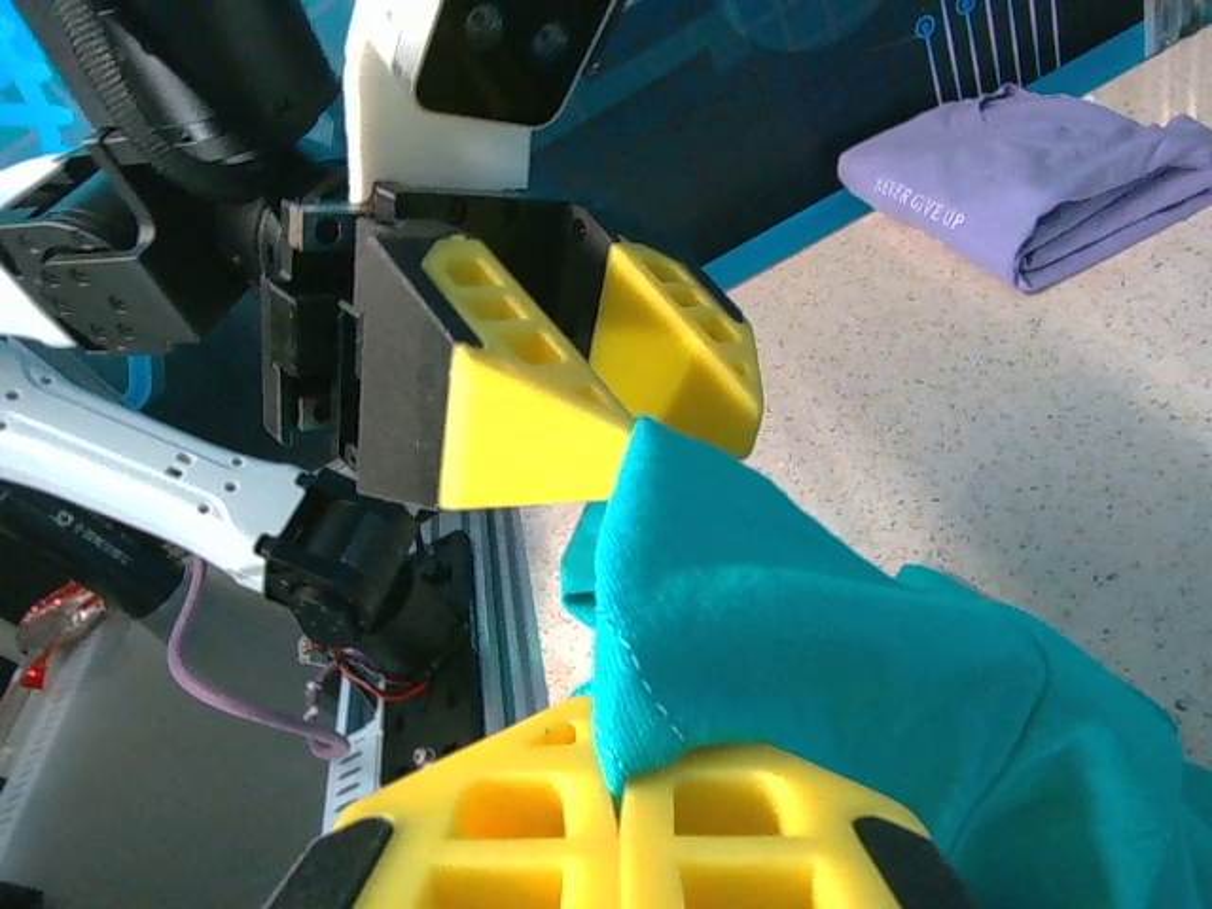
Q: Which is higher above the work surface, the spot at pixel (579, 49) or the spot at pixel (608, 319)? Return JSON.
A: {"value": "spot at pixel (579, 49)"}
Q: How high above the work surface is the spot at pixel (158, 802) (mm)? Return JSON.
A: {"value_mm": 0}
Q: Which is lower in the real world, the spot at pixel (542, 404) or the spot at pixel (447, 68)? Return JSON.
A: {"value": "spot at pixel (542, 404)"}
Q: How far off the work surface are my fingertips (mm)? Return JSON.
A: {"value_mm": 273}
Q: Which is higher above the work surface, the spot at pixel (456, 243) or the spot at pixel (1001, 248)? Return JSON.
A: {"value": "spot at pixel (456, 243)"}
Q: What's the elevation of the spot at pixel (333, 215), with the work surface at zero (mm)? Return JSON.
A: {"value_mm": 314}
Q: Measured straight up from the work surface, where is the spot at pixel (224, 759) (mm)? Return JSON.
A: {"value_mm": 0}
